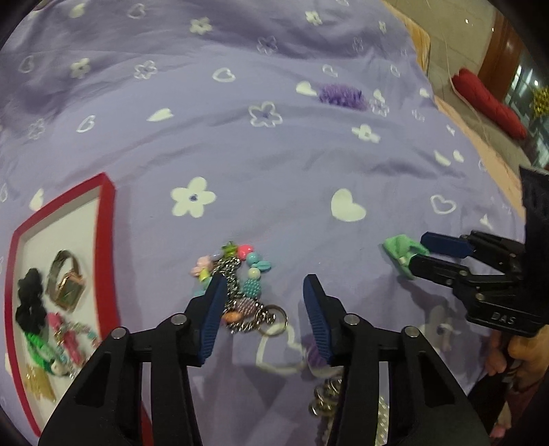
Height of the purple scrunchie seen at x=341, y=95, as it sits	2.6 cm.
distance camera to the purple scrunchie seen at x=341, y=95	26.7 cm.
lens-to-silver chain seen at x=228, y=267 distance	15.6 cm.
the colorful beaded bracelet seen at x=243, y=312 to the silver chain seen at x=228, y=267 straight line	3.7 cm.
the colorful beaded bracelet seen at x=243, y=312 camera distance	13.8 cm.
